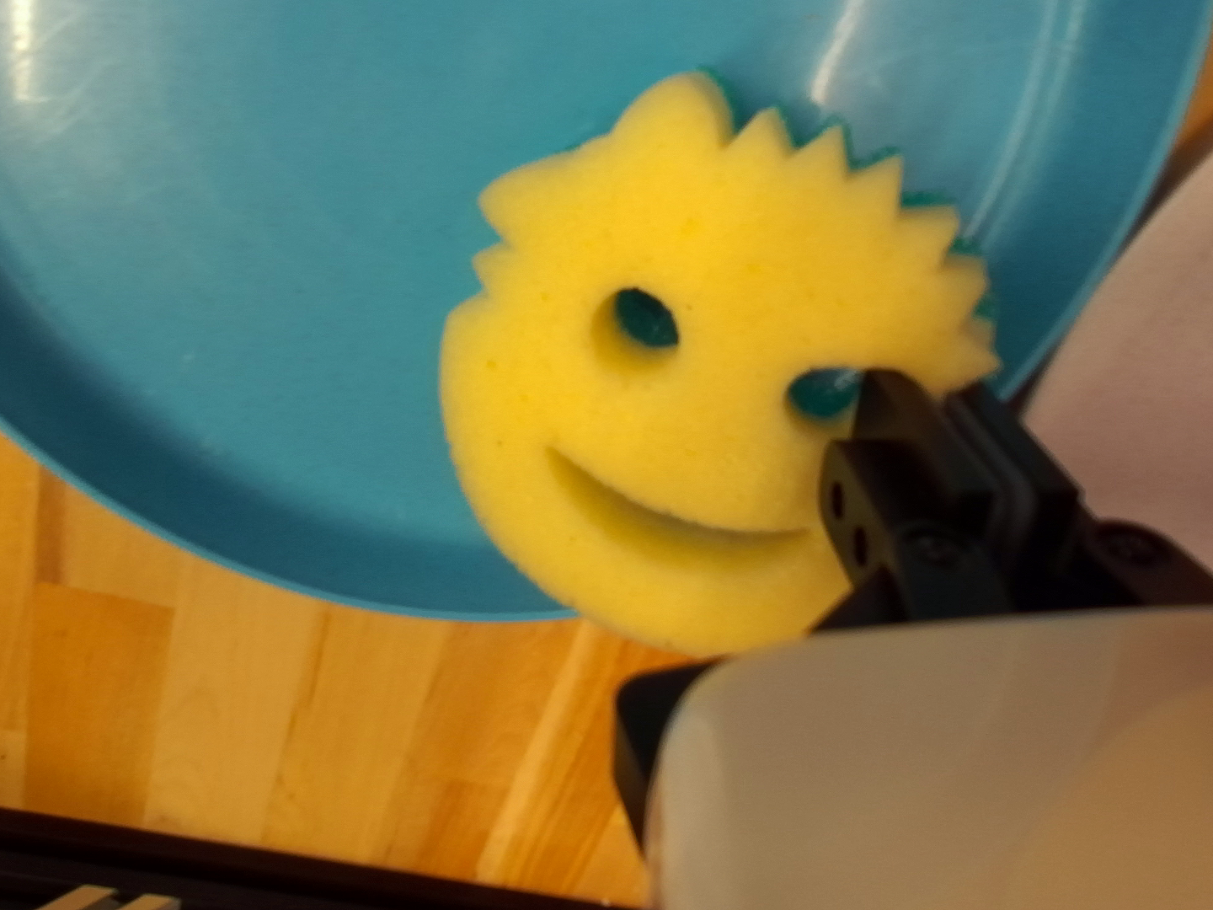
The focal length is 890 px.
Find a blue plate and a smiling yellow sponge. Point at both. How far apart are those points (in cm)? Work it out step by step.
Blue plate: pixel (145, 188), depth ≈ 18.1 cm
Smiling yellow sponge: pixel (718, 273), depth ≈ 14.9 cm
Gap across the image ≈ 11.3 cm
Depth gap = 18.1 − 14.9 = 3.2 cm
Distance = √(gap across the image² + depth gap²) = √(11.3² + 3.2²) = 11.7 cm
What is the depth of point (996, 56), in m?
0.176
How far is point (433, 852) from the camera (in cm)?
29.3
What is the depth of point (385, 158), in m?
0.180
